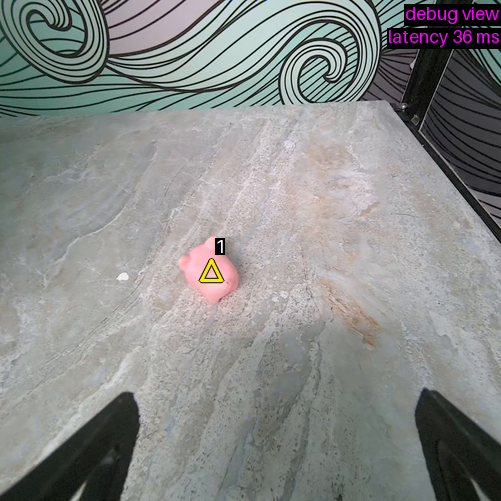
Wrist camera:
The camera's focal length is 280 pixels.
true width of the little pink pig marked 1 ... 1.3 inches
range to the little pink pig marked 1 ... 7.5 inches
